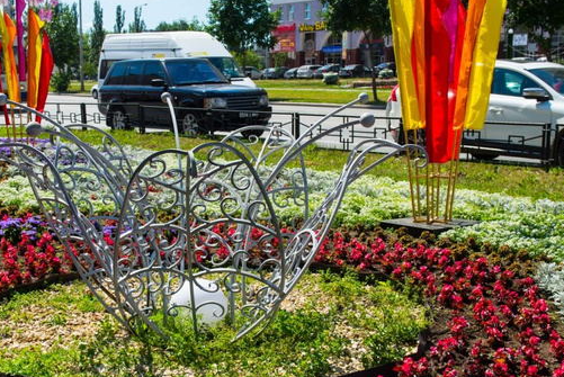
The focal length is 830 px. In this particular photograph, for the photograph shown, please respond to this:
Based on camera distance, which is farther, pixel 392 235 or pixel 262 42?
pixel 262 42

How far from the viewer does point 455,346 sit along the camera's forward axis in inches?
200

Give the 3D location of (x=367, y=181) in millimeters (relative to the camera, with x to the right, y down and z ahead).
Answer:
(1067, -82, 10524)

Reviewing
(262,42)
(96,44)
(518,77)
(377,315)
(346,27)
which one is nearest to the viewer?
(377,315)

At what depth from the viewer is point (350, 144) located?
52.3ft

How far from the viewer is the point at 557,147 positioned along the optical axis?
12821 mm

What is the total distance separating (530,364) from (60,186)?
283 centimetres

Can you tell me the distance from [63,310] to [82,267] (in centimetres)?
89

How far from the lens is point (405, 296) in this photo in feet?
20.3

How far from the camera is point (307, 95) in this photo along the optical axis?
3921cm

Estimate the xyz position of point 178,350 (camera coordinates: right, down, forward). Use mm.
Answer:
(-614, 962, 4892)

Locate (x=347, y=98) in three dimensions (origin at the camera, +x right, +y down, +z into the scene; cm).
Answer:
(273, -378, 3550)

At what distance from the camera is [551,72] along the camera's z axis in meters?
14.0

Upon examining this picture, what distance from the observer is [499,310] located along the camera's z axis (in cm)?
580

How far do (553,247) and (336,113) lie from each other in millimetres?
2277

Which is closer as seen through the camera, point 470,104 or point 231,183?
point 231,183

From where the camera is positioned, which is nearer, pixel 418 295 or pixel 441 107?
pixel 418 295

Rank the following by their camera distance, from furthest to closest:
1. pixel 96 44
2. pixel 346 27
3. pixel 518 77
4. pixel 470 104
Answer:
pixel 96 44
pixel 346 27
pixel 518 77
pixel 470 104

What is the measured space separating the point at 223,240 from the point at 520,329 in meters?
2.03

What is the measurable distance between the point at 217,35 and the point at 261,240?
4744 cm

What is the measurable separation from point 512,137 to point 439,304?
7.99m

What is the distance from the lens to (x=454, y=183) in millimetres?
8354

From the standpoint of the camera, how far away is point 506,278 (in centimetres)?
642
